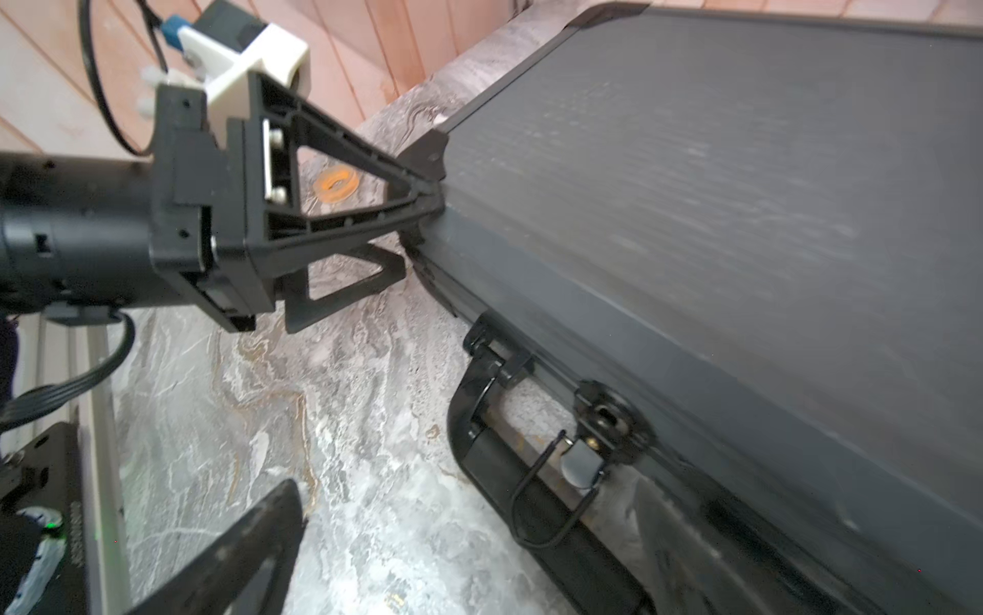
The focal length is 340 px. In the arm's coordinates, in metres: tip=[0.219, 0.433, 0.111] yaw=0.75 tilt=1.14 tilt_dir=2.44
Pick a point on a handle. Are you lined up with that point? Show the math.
Handle: at (532, 506)
Where the gripper would land if lowered vertically: (514, 534)
Gap right in the picture ≈ 0.010 m
Gap up in the picture ≈ 0.009 m
Picture right, in the arm's axes = (cos(yaw), sin(yaw)) = (cos(0.75), sin(0.75)) = (0.732, 0.682)
Picture up, in the arm's axes = (-sin(yaw), cos(yaw)) = (-0.682, 0.732)
Move = gap right × picture right + gap up × picture up = 0.010 × (0.732, 0.682) + 0.009 × (-0.682, 0.732) = (0.001, 0.013) m
Goal = tip + move = (0.219, 0.433) + (0.001, 0.013) = (0.220, 0.446) m
Distance to move = √(0.001² + 0.013²) = 0.013 m
Lined up (within 0.02 m)? 0.013 < 0.02, so yes
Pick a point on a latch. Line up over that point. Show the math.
Latch: at (606, 420)
Where the gripper would land if lowered vertically: (514, 534)
Gap right in the picture ≈ 0.045 m
Gap up in the picture ≈ 0.031 m
Picture right, in the arm's axes = (cos(yaw), sin(yaw)) = (cos(0.75), sin(0.75)) = (0.732, 0.682)
Picture up, in the arm's axes = (-sin(yaw), cos(yaw)) = (-0.682, 0.732)
Move = gap right × picture right + gap up × picture up = 0.045 × (0.732, 0.682) + 0.031 × (-0.682, 0.732) = (0.012, 0.053) m
Goal = tip + move = (0.219, 0.433) + (0.012, 0.053) = (0.231, 0.486) m
Distance to move = √(0.012² + 0.053²) = 0.054 m
Already lined up (within 0.02 m)? 0.054 ≥ 0.02, so no
